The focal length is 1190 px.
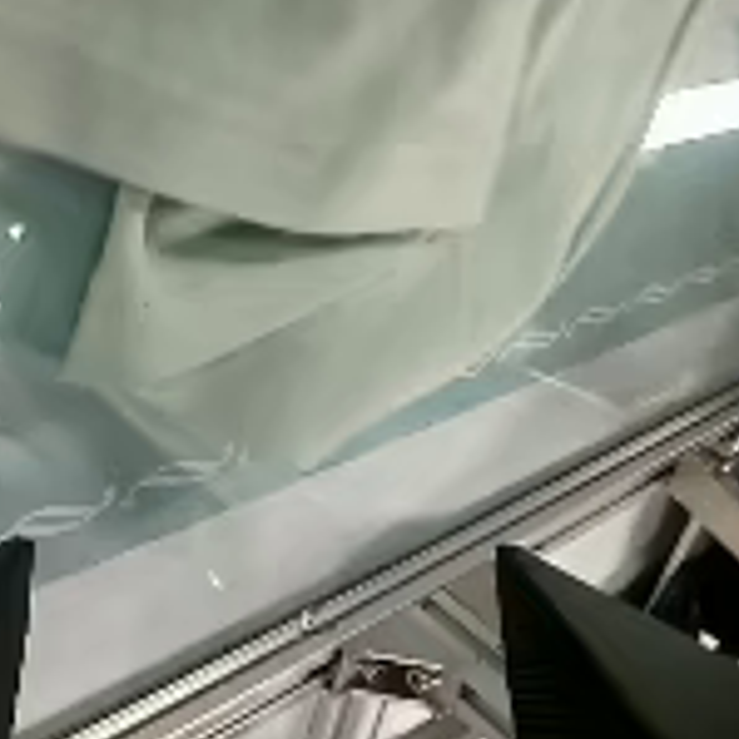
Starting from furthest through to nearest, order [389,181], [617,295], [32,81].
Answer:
[617,295]
[389,181]
[32,81]

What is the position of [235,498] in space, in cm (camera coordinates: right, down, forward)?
(-3.3, 3.2, 29.5)

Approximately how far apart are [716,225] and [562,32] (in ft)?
0.518

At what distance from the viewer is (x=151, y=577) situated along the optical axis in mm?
286

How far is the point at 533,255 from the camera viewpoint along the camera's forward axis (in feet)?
1.120

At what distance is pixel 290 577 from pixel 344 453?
0.137 ft

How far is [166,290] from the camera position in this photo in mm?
236

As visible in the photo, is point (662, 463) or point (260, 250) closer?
point (260, 250)

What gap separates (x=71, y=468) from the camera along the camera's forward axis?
24.3cm

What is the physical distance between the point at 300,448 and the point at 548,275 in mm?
99

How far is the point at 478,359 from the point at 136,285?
0.474 feet

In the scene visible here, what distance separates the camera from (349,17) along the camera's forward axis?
235 millimetres

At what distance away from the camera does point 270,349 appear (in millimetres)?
273

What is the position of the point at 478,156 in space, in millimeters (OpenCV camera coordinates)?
(26, -51, 291)

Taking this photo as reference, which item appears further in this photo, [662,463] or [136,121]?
[662,463]

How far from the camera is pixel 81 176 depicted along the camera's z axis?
20.7cm

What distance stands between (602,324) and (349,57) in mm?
190

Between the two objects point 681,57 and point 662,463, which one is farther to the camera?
point 662,463

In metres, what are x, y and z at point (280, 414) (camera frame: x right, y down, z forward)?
(-0.022, 0.011, 0.289)

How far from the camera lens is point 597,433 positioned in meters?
0.454

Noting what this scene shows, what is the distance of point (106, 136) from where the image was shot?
0.207m

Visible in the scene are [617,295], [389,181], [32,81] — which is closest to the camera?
[32,81]

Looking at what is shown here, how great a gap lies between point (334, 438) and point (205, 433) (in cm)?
5.0
